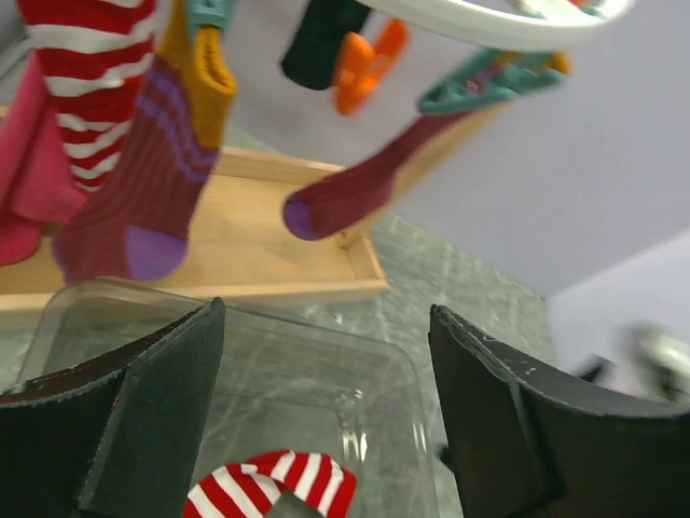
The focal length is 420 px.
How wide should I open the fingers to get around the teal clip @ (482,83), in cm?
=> 2.9 cm
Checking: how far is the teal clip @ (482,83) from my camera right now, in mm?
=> 235 mm
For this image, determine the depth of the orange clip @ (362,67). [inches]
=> 7.6 in
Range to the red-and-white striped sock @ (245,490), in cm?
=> 44.6 cm
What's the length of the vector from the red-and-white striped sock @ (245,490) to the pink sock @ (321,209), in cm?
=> 31.3 cm
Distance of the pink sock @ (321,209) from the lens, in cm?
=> 47.5 cm
